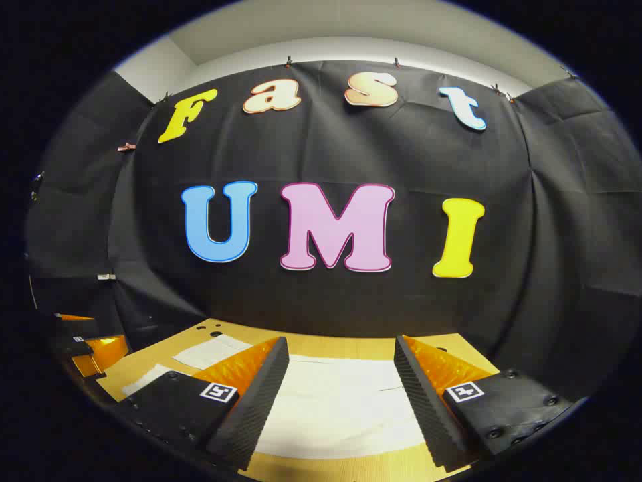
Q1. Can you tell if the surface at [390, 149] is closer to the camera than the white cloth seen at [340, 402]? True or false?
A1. false

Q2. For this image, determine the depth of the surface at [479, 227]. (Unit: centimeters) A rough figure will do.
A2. 58 cm

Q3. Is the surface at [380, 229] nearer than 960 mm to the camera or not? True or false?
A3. true

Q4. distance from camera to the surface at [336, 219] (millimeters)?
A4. 648 mm

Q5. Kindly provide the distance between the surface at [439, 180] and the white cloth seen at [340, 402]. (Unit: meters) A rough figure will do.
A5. 0.76 m

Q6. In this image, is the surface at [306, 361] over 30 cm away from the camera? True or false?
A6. true

